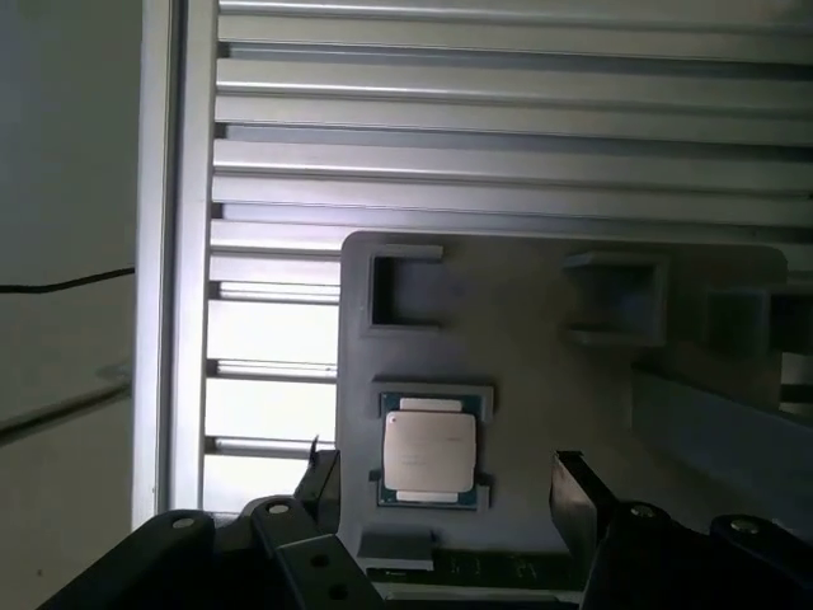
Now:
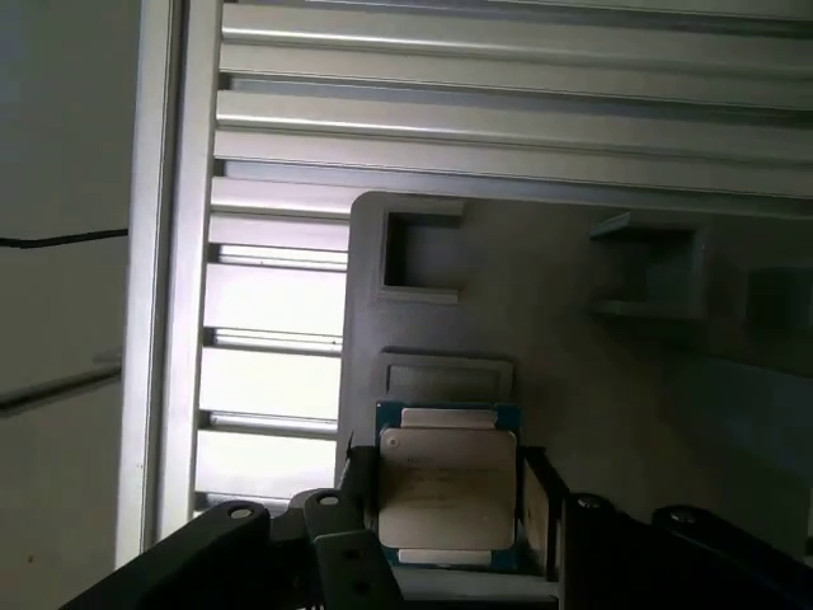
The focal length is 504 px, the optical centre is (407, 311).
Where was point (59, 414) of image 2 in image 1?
[63, 429]
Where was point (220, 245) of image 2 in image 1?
[220, 282]
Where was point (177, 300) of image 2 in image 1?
[182, 335]
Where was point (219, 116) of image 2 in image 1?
[216, 163]
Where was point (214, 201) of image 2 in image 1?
[213, 242]
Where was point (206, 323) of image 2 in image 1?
[209, 355]
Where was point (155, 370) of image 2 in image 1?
[163, 400]
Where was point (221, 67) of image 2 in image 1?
[217, 118]
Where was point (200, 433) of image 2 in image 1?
[206, 458]
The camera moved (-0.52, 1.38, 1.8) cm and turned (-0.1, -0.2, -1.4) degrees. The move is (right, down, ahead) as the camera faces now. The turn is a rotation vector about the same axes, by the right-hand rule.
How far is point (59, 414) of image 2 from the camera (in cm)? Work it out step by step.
Match in image 1: (63, 429)
Lens distortion: small
Without the rotation = (63, 429) rotated by (0.1, 0.2, 1.4) degrees = (63, 419)
Parallax in y = 419 - 414 = 5 px, too small to triangulate
Estimated depth ≈ 107.6 cm
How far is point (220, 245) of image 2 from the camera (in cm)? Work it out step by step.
Match in image 1: (220, 282)
Lens distortion: small
Without the rotation = (220, 282) rotated by (0.1, 0.2, 1.4) degrees = (223, 277)
Parallax in y = 277 - 245 = 32 px
Pixels from centre = 277 - 311 = -34 px
Depth = (focal length × move down - pixels from centre × move ahead) / parallax = (504 × 1.38 - (-34) × 1.8) / 32 = (695.52 - (-61.2)) / 32 = 756.72 / 32 = 23.6 cm
